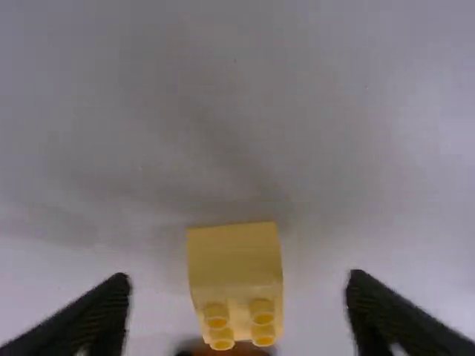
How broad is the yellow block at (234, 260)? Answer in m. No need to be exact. 0.03 metres
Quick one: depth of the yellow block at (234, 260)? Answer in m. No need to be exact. 0.09 metres
